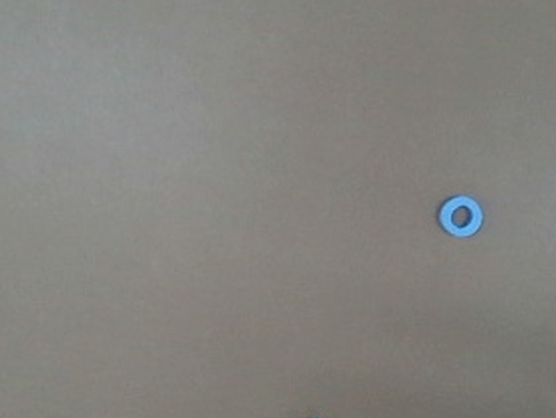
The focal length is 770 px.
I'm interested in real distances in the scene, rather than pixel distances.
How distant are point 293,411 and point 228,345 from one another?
76mm

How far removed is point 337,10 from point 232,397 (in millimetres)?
327

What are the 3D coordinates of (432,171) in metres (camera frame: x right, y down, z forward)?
(0.127, -0.031, 0.627)

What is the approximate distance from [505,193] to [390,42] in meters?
0.155

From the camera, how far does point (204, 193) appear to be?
2.057ft

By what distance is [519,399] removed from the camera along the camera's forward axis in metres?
0.631

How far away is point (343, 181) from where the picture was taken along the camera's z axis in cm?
62.7

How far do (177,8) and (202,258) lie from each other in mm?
204

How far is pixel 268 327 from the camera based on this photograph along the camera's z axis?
629 millimetres

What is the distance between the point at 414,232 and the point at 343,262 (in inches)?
2.49

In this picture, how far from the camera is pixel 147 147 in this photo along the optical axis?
62.6 cm

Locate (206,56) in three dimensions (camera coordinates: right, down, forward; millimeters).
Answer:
(-58, -124, 625)

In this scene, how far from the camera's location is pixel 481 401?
0.631 metres

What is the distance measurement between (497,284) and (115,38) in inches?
14.61

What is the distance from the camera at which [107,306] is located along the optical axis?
0.628 meters

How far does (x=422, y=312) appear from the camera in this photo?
0.629 metres

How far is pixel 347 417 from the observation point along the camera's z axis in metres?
0.631

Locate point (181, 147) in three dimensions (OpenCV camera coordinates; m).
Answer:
(-0.079, -0.050, 0.626)
